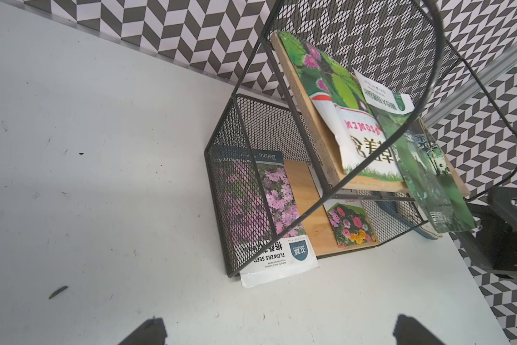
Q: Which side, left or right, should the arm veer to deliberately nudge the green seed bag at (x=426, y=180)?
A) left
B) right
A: B
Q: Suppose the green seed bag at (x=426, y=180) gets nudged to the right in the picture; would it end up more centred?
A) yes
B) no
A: B
